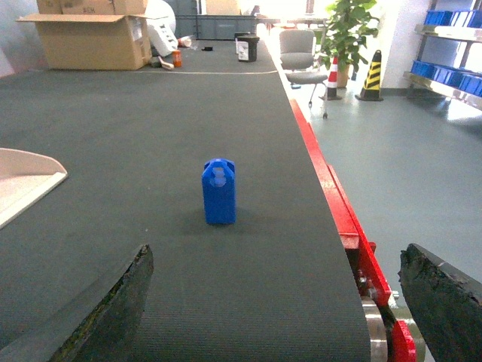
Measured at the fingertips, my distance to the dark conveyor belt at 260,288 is 28 cm.
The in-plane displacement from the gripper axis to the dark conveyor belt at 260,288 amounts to 1 cm right and 22 cm down.
